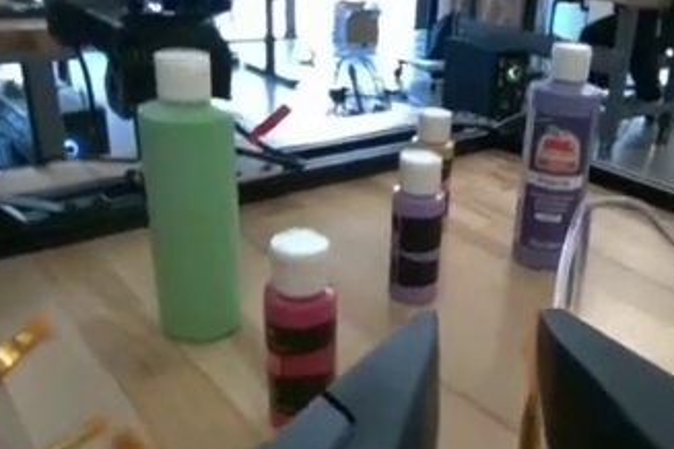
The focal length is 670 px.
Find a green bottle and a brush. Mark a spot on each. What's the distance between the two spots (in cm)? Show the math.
Green bottle: pixel (186, 124), depth ≈ 34.3 cm
Brush: pixel (9, 355), depth ≈ 36.2 cm
Gap across the image ≈ 16.1 cm
Depth gap = 36.2 − 34.3 = 1.9 cm
Distance = √(gap across the image² + depth gap²) = √(16.1² + 1.9²) = 16.2 cm
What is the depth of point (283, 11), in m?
4.02
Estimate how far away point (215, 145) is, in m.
0.36
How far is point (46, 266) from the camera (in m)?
0.46
